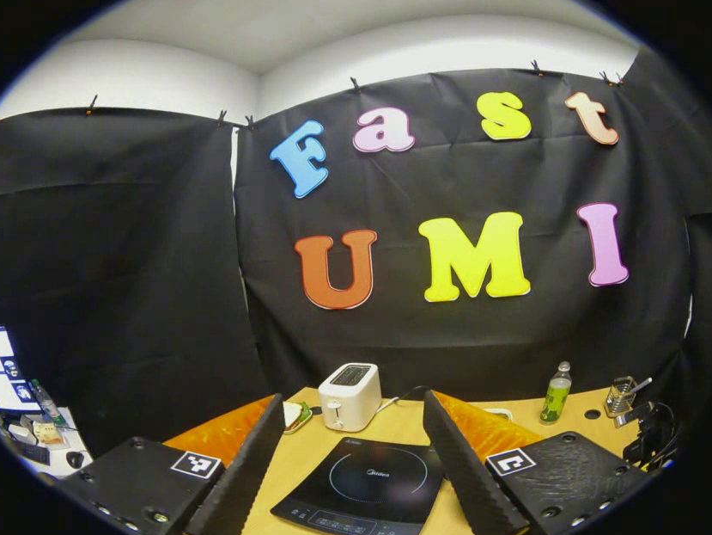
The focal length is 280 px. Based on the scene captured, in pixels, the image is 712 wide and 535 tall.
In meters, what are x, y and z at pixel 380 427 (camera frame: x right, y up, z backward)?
(0.065, -0.498, -0.634)

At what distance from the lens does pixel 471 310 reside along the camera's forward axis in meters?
0.804

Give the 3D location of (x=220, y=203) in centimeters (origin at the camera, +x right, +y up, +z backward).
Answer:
(-55.8, 30.4, -100.9)

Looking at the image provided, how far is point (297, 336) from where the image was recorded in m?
1.009

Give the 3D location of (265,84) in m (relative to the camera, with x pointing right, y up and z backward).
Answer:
(-0.642, 1.490, -1.472)

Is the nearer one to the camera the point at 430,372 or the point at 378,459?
the point at 378,459

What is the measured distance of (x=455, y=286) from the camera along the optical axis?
2.720 feet

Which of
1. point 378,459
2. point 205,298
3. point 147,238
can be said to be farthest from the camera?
point 205,298

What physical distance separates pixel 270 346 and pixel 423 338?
2.033ft

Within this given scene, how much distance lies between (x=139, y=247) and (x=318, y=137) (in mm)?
819

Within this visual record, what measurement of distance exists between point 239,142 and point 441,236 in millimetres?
1057

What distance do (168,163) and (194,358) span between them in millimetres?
845

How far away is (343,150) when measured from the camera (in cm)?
95.3

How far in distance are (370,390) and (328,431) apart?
18.0cm

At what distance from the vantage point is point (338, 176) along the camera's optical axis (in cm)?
96.3

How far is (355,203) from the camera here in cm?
94.3

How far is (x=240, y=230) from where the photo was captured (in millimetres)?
1075

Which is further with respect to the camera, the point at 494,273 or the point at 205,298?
the point at 205,298

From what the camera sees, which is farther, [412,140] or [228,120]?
[228,120]

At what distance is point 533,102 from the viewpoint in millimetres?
667

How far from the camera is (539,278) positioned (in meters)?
0.720

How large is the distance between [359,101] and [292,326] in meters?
1.050

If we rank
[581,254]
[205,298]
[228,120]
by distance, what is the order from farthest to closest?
1. [228,120]
2. [205,298]
3. [581,254]
